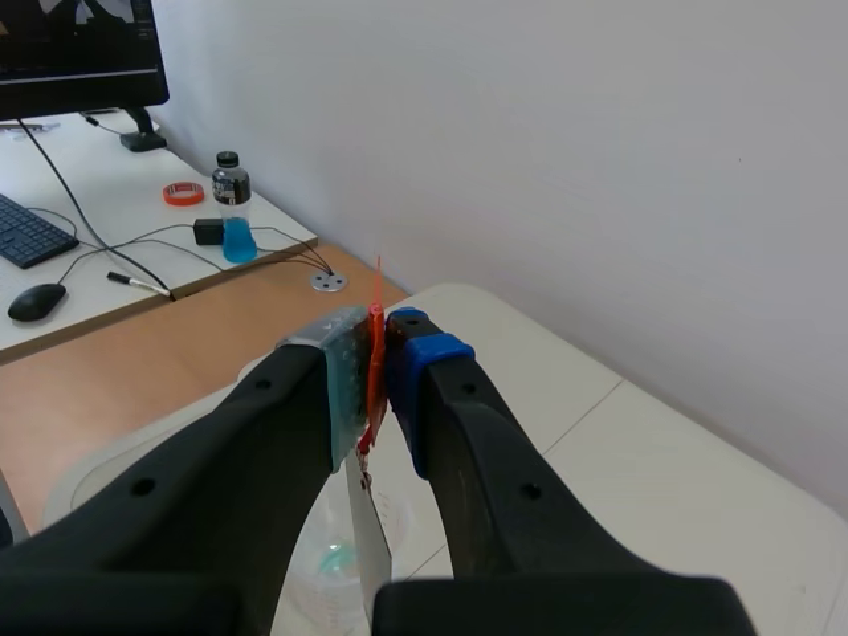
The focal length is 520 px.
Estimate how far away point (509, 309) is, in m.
0.71
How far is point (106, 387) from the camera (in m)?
0.81
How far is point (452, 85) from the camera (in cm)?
78.8
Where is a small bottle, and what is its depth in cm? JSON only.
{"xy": [231, 179], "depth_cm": 98.1}
